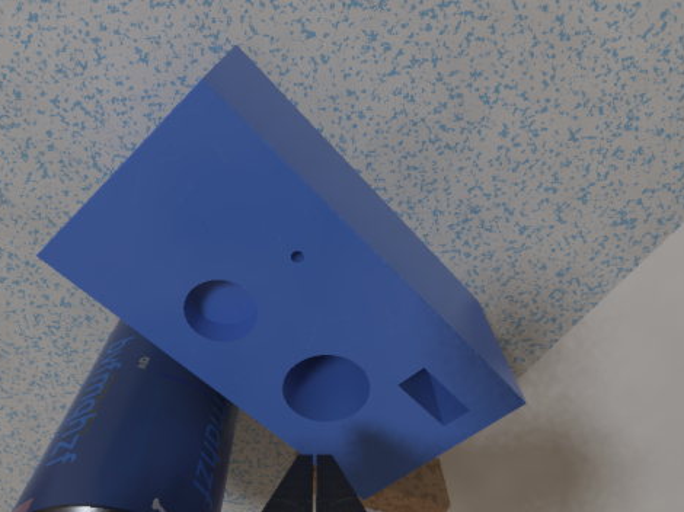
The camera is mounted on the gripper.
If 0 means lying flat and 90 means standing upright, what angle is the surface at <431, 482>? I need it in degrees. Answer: approximately 90°
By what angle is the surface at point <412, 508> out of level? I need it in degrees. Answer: approximately 0°
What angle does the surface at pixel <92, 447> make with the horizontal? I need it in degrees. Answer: approximately 90°
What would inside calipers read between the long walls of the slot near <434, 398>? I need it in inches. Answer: approximately 0.5 in
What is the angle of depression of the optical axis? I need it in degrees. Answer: approximately 62°
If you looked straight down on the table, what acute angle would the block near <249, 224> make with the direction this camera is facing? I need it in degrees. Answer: approximately 37°
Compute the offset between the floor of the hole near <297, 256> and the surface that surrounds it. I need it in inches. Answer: approximately 0.2 in
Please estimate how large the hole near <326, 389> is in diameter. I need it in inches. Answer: approximately 1.2 in
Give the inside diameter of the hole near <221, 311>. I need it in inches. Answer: approximately 1.0 in
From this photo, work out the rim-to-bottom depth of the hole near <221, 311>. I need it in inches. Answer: approximately 0.4 in
